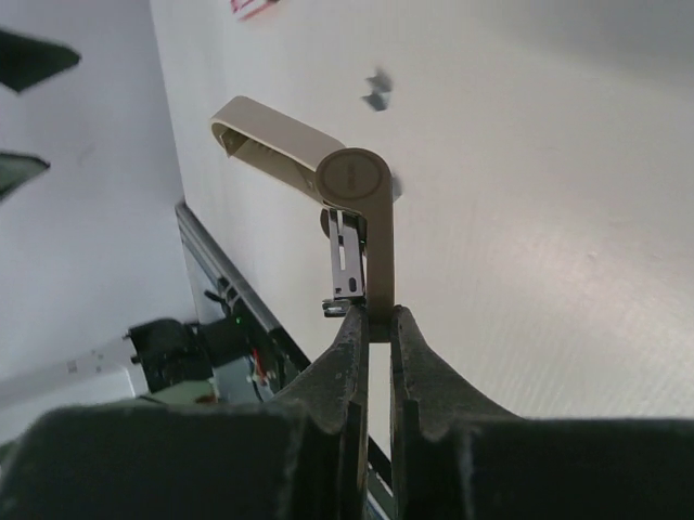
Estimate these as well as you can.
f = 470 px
distance camera the point at x=193, y=366
Answer:
0.599 m
Checking: how far is the point at x=483, y=301 from my camera right now?
Answer:
0.255 m
Is it the point at x=490, y=135 or the point at x=248, y=272 that's closer to the camera?
Answer:
the point at x=490, y=135
Is the distance from the camera to the point at x=148, y=255 smaller than the distance from the camera to the point at x=484, y=288? Reply YES or NO.
Answer:
NO
